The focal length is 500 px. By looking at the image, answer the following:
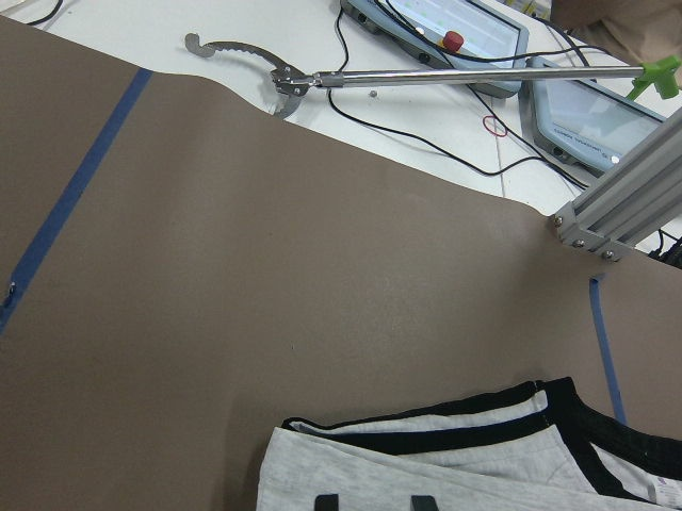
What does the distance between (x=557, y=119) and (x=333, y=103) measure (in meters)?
0.360

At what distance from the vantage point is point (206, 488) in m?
0.239

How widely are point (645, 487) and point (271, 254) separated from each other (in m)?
0.296

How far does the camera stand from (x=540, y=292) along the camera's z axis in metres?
0.401

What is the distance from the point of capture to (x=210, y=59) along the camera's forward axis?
0.575 meters

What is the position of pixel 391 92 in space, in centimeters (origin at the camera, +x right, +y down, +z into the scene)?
(6.8, -22.7, 67.5)

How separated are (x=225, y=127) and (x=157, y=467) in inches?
9.54

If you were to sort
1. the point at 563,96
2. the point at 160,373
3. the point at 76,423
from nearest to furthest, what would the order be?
the point at 76,423
the point at 160,373
the point at 563,96

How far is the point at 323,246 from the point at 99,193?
146 millimetres

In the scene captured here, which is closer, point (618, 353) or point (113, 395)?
point (113, 395)

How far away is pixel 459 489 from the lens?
11.15 inches

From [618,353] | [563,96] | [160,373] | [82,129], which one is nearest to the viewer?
[160,373]

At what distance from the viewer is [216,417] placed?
0.259 metres

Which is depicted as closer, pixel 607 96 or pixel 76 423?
pixel 76 423

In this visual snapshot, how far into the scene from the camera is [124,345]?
0.261 metres

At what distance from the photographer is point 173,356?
0.268m

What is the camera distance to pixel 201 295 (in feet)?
0.961

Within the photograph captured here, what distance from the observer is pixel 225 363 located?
0.276 meters

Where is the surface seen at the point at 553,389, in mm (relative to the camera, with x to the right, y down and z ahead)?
(146, 90, 341)

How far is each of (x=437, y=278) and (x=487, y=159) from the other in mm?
359

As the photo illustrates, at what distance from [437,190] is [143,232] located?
24.0 centimetres

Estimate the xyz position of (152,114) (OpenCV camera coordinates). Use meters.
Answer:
(-0.135, -0.103, 0.355)
